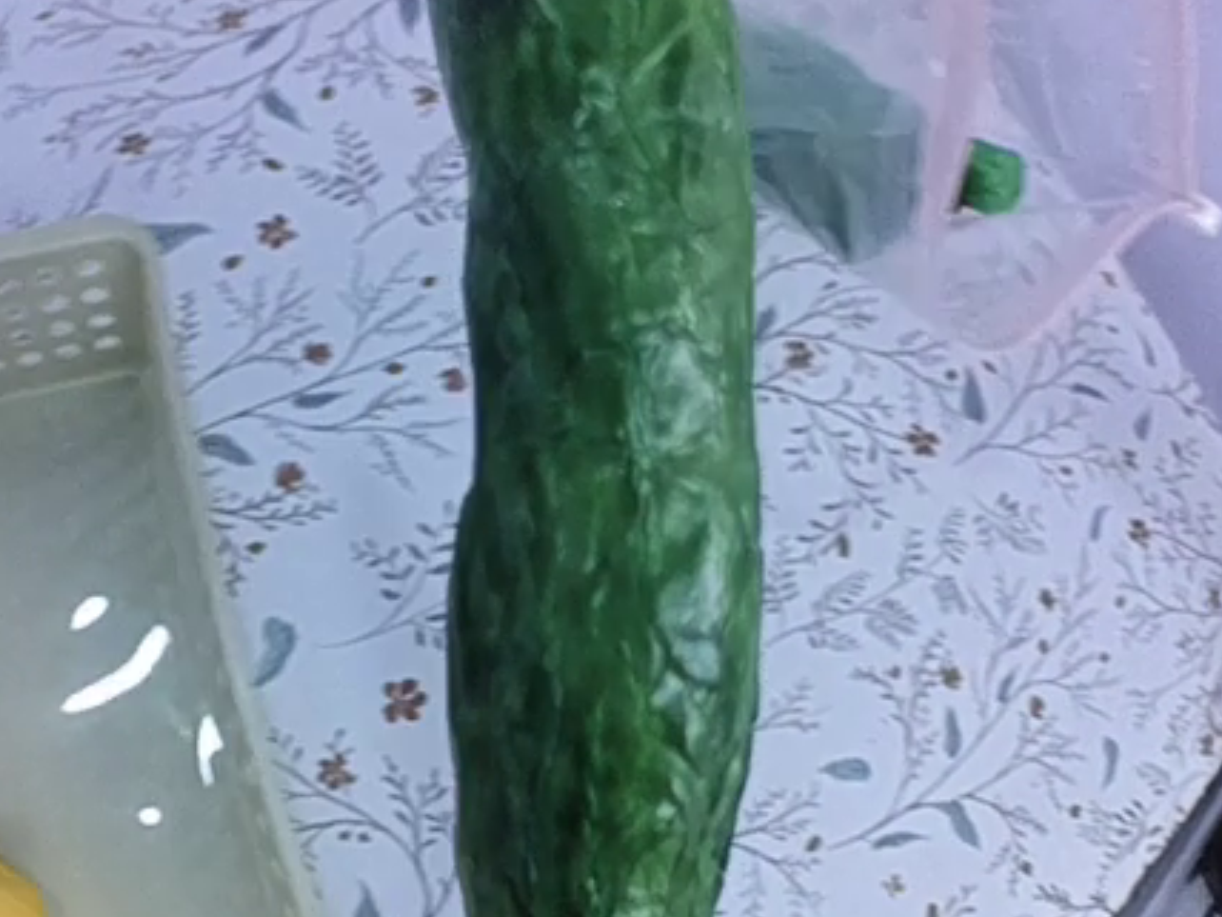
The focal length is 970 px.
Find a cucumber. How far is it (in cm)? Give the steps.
Location: (606, 561)
Opposite edges: (456, 570), (758, 558)
Size in the image = √((758 − 456)² + (570 − 558)²) = 302 px
Physical size ≈ 2.3 cm
Distance = focal length × physical size / size in the image = 970 × 2.3 / 302 = 7.4 cm
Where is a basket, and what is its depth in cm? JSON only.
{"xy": [44, 604], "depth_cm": 30.9}
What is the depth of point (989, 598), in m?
0.441
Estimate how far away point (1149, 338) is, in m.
0.550
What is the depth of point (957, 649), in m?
0.427
